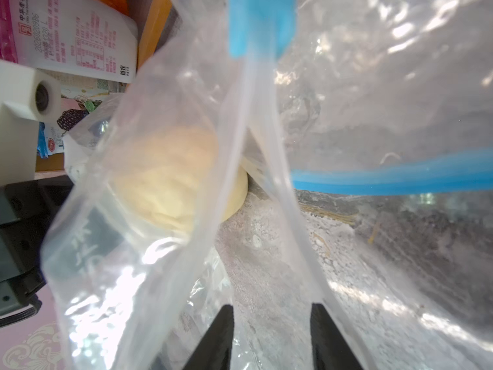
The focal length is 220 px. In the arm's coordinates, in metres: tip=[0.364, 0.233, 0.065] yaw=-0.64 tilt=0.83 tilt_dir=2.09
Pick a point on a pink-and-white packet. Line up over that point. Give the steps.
Pink-and-white packet: at (69, 37)
Going straight down, the gripper lands at: (334, 272)
Offset right in the image ~ -0.234 m
Offset up in the image ~ 0.166 m
Image right, in the arm's axes = (cos(yaw), sin(yaw)) = (cos(-0.64), sin(-0.64)) = (0.802, -0.597)
Image up, in the arm's axes = (-sin(yaw), cos(yaw)) = (0.597, 0.802)
Move = offset right * image right + offset up * image up = -0.234 * (0.802, -0.597) + 0.166 * (0.597, 0.802) = (-0.089, 0.273) m
New position = tip + move = (0.364, 0.233) + (-0.089, 0.273) = (0.275, 0.506) m
Distance to move = sqrt((-0.089)**2 + 0.273**2) = 0.287 m
Lined up before moving (within 0.02 m)? 0.287 >= 0.02, so no
